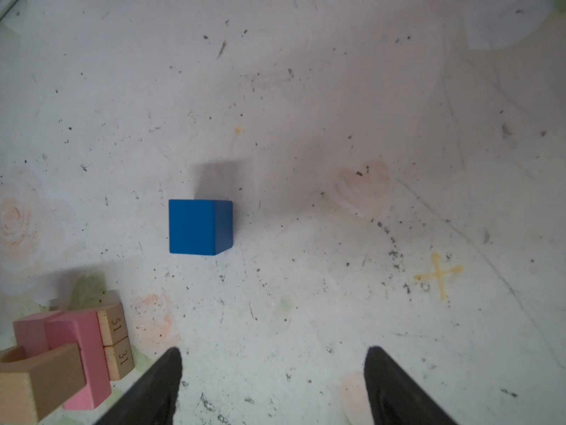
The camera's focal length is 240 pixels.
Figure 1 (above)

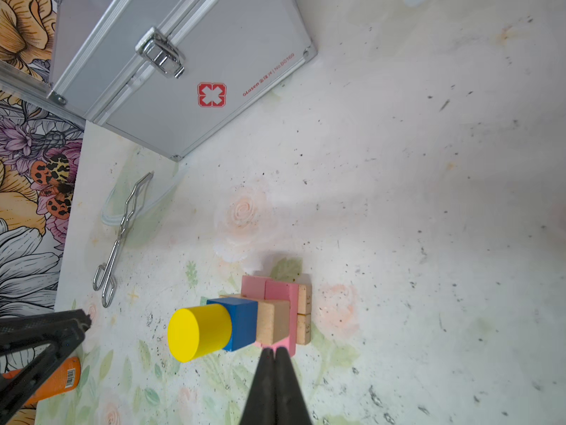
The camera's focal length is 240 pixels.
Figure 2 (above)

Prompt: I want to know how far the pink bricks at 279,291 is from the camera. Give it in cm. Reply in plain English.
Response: The estimated depth of the pink bricks at 279,291 from the camera is 21.6 centimetres.

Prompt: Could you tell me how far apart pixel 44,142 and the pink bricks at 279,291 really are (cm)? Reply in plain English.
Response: Straight-line distance, pixel 44,142 to the pink bricks at 279,291: 71.9 centimetres.

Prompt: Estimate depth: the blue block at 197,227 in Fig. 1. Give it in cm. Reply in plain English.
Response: Seen from the camera, the blue block at 197,227 in Fig. 1 lies at a depth of 13.5 centimetres.

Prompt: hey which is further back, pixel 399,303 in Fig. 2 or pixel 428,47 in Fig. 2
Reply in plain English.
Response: Seen from the camera, of pixel 399,303 in Fig. 2 and pixel 428,47 in Fig. 2 the further one is pixel 428,47 in Fig. 2.

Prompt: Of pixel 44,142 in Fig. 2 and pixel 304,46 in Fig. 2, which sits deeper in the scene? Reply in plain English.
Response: Comparing how far pixel 44,142 in Fig. 2 and pixel 304,46 in Fig. 2 are from the camera, the farther is pixel 44,142 in Fig. 2.

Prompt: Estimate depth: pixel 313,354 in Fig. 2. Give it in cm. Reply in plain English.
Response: In camera coordinates, pixel 313,354 in Fig. 2 has a depth of 21.9 centimetres.

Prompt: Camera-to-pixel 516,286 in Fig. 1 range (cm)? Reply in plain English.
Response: Seen from the camera, pixel 516,286 in Fig. 1 lies at a depth of 13.7 centimetres.

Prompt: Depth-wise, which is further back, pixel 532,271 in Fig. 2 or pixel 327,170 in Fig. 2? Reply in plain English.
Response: Measured from the camera, the farther of pixel 532,271 in Fig. 2 and pixel 327,170 in Fig. 2 is pixel 327,170 in Fig. 2.

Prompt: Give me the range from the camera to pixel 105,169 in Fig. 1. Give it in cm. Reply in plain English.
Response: The camera is separated from pixel 105,169 in Fig. 1 by 17.7 centimetres.

